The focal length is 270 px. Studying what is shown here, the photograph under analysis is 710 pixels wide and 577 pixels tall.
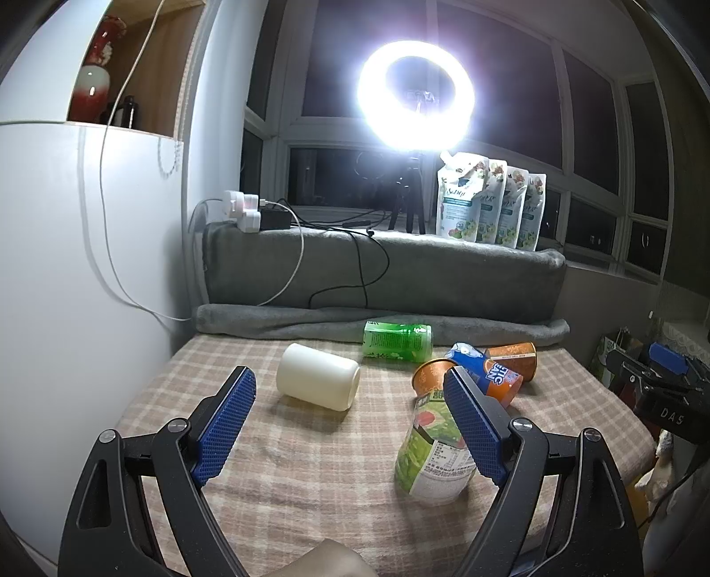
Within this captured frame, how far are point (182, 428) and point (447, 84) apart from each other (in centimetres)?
73.9

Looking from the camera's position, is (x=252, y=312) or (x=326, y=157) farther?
(x=326, y=157)

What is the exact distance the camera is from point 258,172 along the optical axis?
3.428ft

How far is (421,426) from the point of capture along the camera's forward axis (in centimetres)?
20.0

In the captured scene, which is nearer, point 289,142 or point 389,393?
point 389,393

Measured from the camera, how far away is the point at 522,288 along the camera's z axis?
516mm

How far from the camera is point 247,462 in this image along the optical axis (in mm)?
235

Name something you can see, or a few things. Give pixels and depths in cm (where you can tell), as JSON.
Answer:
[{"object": "white cup", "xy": [317, 376], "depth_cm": 31.5}, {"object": "green-label cup", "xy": [433, 448], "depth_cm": 18.4}, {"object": "white cabinet", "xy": [67, 266]}, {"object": "checked tablecloth", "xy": [311, 466], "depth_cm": 24.5}]

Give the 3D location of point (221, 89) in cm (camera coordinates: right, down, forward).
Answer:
(-31.5, -50.6, 47.1)

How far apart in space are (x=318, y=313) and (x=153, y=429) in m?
0.347

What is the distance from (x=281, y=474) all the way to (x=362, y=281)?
0.350 metres

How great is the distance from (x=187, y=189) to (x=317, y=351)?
0.421 metres

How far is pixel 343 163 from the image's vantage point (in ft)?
3.786

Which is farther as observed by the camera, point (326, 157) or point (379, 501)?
point (326, 157)

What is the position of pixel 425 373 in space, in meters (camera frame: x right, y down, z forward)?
(0.098, 0.100, 0.336)

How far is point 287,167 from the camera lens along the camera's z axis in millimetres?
1126

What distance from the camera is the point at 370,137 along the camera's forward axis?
41.73 inches

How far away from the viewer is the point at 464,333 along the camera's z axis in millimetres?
498
